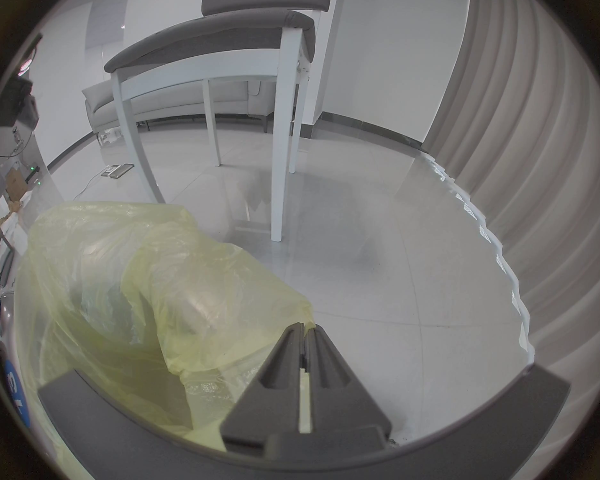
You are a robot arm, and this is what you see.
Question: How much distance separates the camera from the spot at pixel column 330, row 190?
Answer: 24.4in

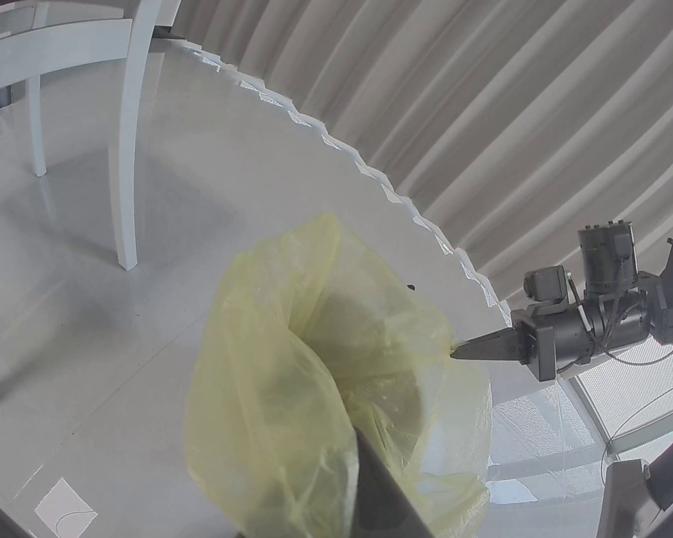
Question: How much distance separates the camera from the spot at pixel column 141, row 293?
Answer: 15.1in

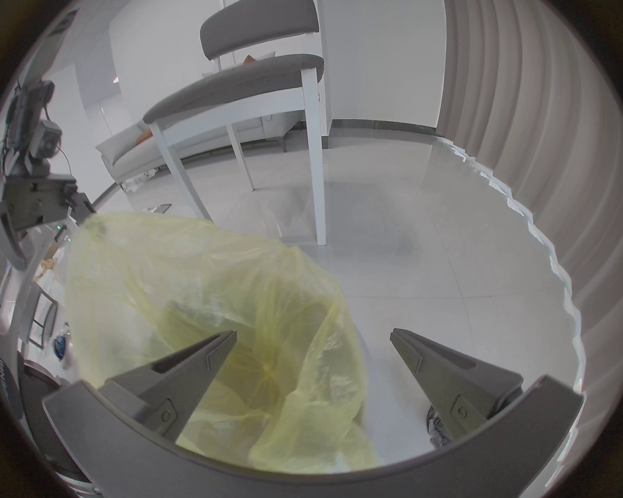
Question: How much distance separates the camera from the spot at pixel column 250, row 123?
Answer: 36.4in

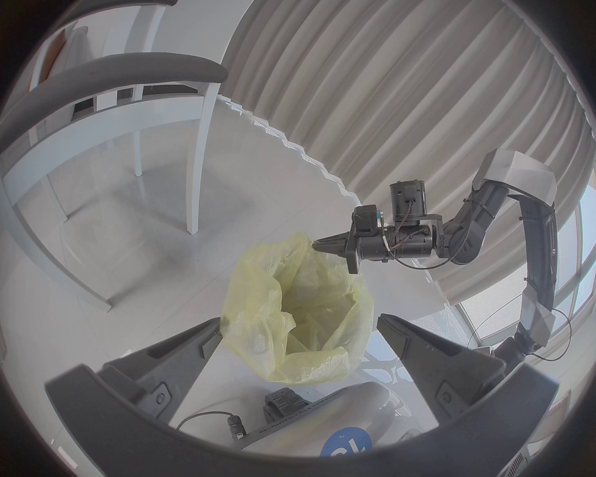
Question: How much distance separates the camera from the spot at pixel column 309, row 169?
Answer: 45.9in

